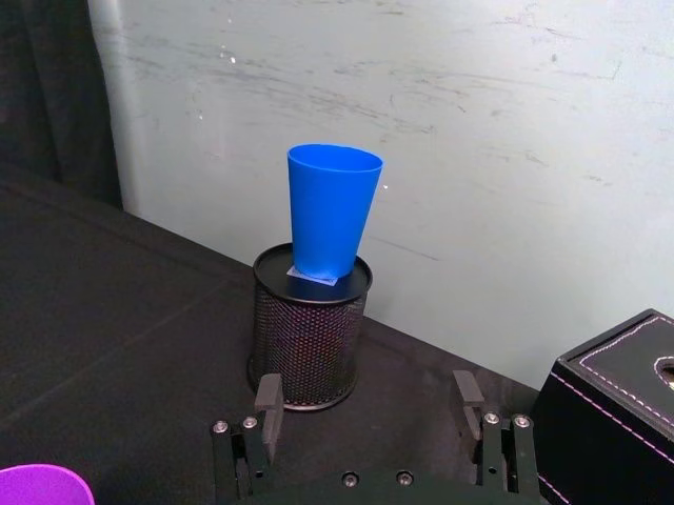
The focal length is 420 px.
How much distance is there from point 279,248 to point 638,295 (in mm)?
467

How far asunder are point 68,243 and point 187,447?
0.323m

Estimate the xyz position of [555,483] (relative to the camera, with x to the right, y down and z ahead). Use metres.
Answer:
(0.137, 0.144, 0.256)

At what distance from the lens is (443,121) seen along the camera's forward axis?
561mm

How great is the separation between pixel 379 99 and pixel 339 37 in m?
0.107

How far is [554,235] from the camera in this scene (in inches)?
21.22

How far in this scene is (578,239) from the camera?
525 millimetres

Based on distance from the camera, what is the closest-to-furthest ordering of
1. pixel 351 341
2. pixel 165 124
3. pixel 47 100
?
pixel 351 341, pixel 47 100, pixel 165 124

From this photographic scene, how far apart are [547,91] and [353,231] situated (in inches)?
14.33

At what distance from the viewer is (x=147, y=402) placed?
0.963ft

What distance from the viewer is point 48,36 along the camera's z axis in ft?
2.291

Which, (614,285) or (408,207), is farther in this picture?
(408,207)

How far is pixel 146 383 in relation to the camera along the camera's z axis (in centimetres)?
30.9

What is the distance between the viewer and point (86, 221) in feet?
1.708

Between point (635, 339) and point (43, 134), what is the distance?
0.914m

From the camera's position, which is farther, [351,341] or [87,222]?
[87,222]

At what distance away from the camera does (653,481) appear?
8.17 inches

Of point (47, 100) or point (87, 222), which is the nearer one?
point (87, 222)

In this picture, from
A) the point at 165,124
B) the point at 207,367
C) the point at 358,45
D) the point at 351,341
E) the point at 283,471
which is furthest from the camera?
the point at 165,124

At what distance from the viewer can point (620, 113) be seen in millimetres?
455

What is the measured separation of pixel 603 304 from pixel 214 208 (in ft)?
2.336

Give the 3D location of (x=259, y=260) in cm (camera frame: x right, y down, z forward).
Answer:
(-5.5, 0.5, 29.7)

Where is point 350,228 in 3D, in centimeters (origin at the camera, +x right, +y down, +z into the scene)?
(0.9, -1.6, 27.0)
